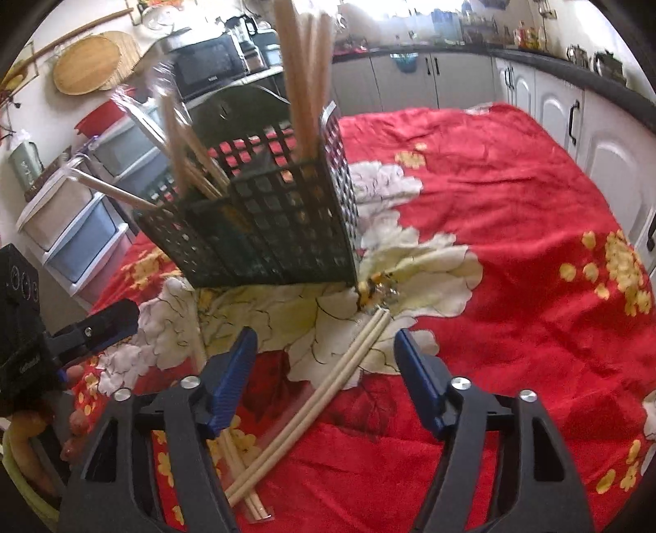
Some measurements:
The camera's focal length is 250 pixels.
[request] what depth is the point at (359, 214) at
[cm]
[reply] ~24.1 centimetres
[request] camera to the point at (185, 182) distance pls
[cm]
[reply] ~15.3 centimetres
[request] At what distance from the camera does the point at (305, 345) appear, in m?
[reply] ~0.166 metres
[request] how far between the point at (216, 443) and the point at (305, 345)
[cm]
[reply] ~9.8 centimetres
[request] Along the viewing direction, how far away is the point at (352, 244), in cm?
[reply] ~17.7 centimetres
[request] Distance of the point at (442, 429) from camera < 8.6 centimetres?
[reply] Yep
